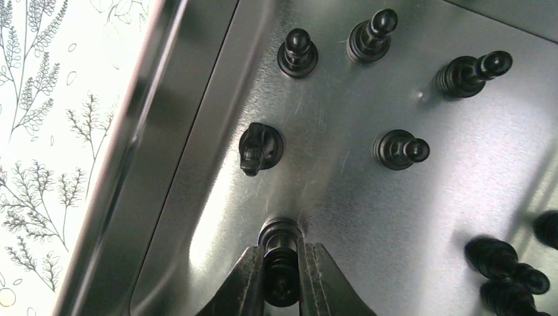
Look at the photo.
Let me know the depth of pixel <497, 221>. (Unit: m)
0.115 m

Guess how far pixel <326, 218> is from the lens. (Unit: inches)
4.6 in

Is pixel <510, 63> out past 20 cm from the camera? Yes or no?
no

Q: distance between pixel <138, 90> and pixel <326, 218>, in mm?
97 mm

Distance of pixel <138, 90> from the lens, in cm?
12.1 cm

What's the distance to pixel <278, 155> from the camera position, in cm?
11.2 cm

